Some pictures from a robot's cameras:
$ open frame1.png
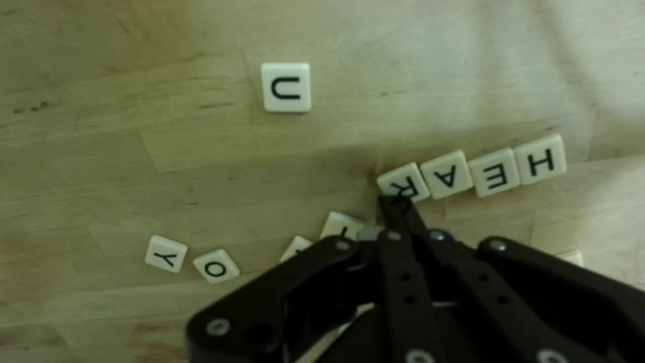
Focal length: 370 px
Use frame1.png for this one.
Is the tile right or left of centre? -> right
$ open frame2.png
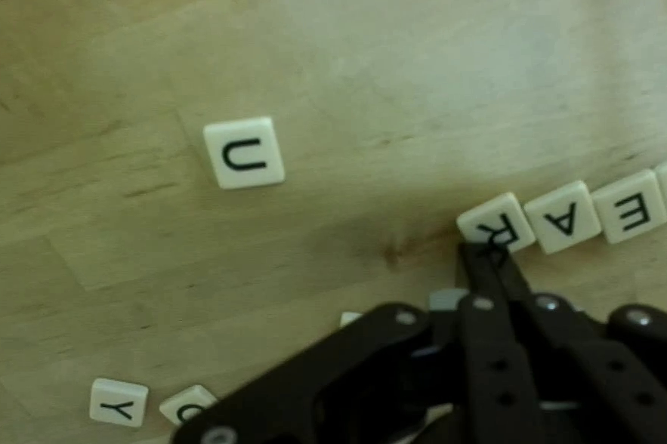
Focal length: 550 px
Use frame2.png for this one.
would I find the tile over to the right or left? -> right
